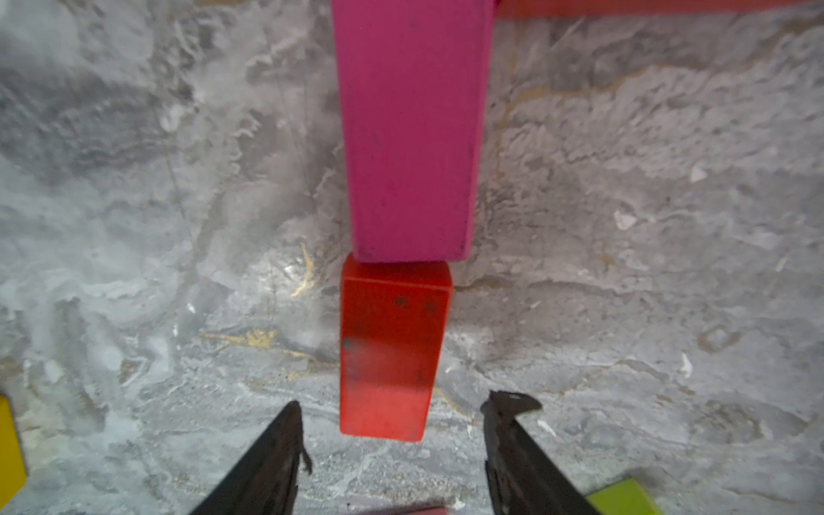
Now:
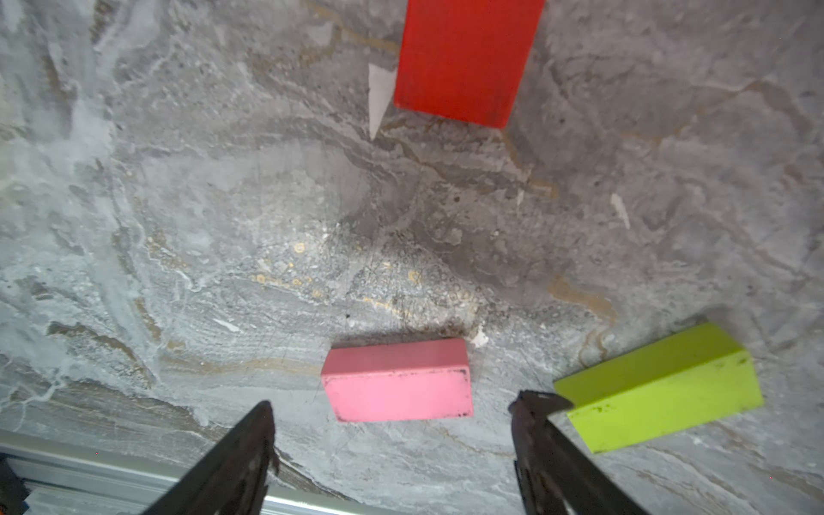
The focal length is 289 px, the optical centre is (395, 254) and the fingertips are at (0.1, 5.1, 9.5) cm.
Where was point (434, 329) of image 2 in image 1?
[420, 504]
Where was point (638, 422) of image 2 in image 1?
out of view
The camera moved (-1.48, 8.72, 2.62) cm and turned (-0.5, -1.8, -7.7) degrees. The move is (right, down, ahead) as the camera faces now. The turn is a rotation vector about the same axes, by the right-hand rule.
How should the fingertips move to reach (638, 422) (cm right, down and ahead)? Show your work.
In image 1: out of view, so can't triangulate
Depth ≈ 11.0 cm
Right of the camera ≈ 9.3 cm
Down from the camera ≈ 6.0 cm
From the fingertips = (right, down, depth) - fingertips = (9.3, 6.0, 11.0) - (0.1, 5.1, 9.5) = (9.2, 0.9, 1.5) cm
Would closing now pinch that exact spot? no
